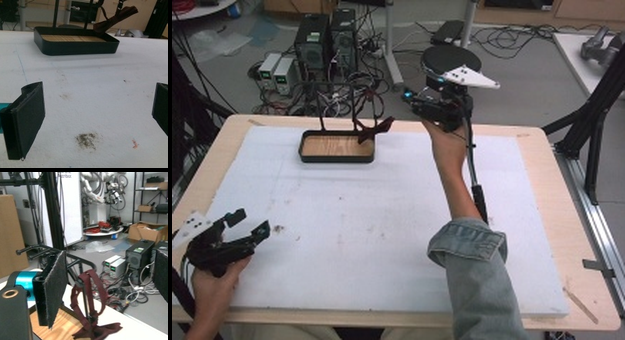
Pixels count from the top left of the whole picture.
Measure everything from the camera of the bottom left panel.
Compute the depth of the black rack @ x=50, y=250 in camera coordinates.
0.337 m

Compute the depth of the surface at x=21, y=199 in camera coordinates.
2.148 m

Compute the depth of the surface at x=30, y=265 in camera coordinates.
2.127 m

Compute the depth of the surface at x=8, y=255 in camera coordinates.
1.835 m

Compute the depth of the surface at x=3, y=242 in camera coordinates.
1.758 m

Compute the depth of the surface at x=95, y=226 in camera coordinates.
3.063 m

